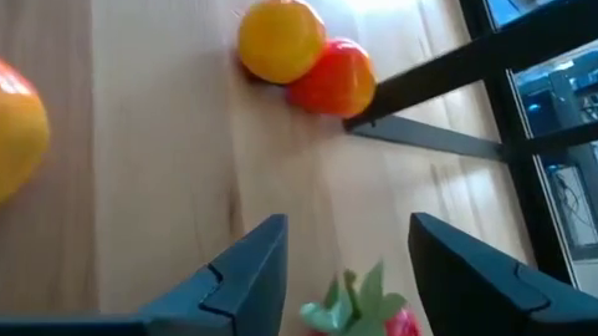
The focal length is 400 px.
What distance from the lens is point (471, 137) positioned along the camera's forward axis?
11.35 inches

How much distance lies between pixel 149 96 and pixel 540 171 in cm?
30.8

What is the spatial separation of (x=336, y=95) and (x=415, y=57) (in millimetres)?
136

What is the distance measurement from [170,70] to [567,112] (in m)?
2.687

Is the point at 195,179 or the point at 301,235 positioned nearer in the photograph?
the point at 195,179

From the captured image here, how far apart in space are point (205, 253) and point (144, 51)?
6.4cm

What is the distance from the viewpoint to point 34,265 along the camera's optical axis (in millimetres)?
90

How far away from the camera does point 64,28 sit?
0.110m

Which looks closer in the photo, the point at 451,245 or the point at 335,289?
the point at 451,245

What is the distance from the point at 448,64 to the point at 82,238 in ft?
0.419

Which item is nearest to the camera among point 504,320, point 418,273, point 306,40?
point 504,320

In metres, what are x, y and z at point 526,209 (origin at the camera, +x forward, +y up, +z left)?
(0.316, -0.034, -0.184)

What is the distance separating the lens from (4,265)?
8.7 centimetres

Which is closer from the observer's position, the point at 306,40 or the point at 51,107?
the point at 51,107

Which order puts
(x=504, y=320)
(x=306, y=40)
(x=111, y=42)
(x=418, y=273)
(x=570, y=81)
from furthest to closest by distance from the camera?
1. (x=570, y=81)
2. (x=306, y=40)
3. (x=111, y=42)
4. (x=418, y=273)
5. (x=504, y=320)

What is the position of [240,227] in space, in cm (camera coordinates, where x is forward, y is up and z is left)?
(13.0, -1.9, 1.8)

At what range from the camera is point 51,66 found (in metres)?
0.105

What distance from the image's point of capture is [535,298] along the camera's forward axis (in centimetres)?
6.0

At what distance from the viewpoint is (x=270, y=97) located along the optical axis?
15.7 centimetres

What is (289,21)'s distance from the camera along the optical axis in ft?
0.452

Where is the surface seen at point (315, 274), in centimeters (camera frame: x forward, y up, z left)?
(14.5, -3.8, -0.6)

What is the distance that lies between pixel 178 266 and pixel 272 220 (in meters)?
0.032

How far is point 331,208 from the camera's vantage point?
162 millimetres
